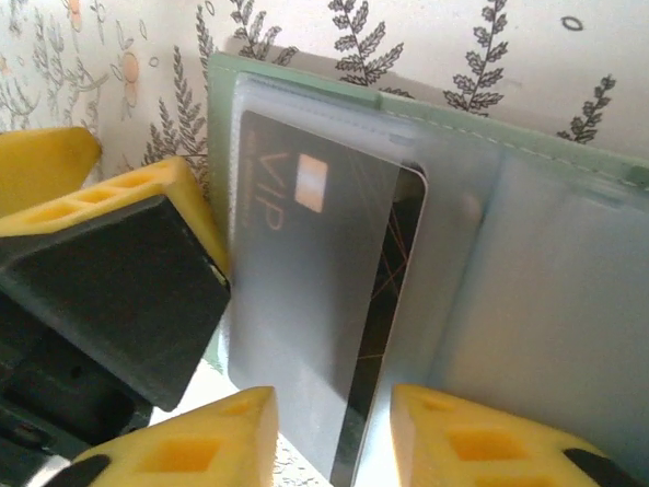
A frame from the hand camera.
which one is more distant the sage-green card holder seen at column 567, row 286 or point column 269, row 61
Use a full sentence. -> Ranking the sage-green card holder seen at column 567, row 286 and point column 269, row 61 by depth, the farther comes out as point column 269, row 61.
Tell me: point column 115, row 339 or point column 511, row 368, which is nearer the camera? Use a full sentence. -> Of point column 115, row 339 and point column 511, row 368, nearest the camera position is point column 511, row 368.
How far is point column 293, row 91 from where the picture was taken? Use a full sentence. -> In camera coordinates, point column 293, row 91 has a depth of 0.095 meters.
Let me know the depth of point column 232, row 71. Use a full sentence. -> In camera coordinates, point column 232, row 71 has a depth of 0.113 meters.
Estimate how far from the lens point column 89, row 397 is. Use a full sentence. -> The camera depth at point column 89, row 397 is 0.103 meters.
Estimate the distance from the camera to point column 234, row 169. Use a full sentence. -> Seen from the camera, point column 234, row 169 lies at a depth of 0.114 meters.
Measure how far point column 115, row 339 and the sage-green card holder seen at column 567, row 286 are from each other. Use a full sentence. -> As the crow flies, point column 115, row 339 to the sage-green card holder seen at column 567, row 286 is 0.092 meters.
